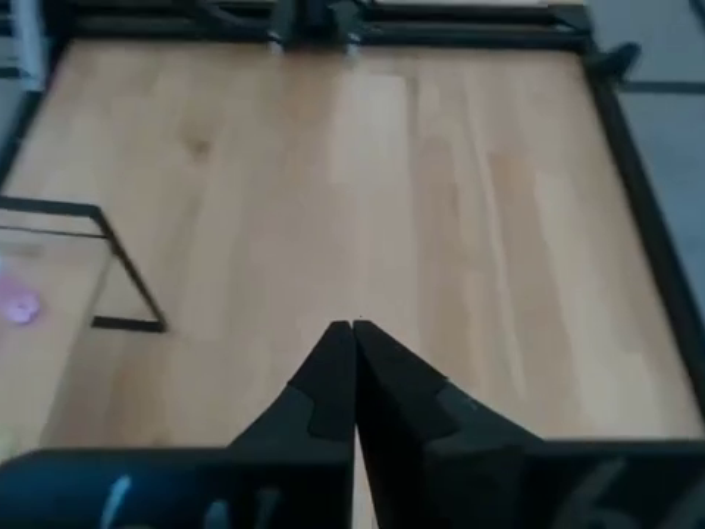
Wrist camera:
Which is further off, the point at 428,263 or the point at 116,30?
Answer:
the point at 116,30
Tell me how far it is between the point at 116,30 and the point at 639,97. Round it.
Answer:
1.87 meters
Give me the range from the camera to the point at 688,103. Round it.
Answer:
1.85 meters
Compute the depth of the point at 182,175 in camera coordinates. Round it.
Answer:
0.54 meters
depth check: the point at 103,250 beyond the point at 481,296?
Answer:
no
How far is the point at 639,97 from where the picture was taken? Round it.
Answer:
1.85 meters
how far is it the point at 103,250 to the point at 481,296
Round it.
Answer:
0.35 meters
